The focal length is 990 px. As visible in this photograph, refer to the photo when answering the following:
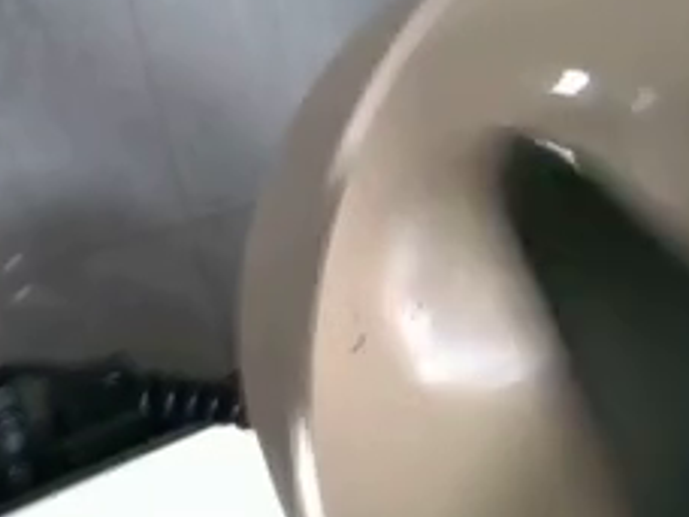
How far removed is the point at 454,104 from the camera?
0.184 metres

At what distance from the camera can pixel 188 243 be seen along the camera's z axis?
0.689 metres

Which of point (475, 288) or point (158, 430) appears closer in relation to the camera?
point (475, 288)

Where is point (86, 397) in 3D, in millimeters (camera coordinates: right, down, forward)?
(-119, 65, 446)

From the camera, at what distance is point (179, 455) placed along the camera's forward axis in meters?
0.428

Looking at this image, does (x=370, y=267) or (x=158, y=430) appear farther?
(x=158, y=430)

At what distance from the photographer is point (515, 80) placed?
18.8 centimetres

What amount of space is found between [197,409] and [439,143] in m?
0.293

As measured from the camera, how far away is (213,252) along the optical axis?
27.51 inches

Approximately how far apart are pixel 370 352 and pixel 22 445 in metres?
0.290

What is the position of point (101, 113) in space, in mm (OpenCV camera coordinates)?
(-163, -98, 644)

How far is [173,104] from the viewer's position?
26.28 inches

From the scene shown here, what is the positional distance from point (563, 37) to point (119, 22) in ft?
1.649

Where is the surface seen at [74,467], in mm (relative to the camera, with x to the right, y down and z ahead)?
(-120, 94, 428)

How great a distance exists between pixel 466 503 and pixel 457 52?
7.8 cm

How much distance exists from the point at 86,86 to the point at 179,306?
0.168 m

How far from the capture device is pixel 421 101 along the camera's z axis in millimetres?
180

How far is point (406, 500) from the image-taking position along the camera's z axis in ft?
0.574

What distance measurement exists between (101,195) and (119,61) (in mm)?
91

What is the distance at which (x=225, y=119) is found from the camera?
687 mm
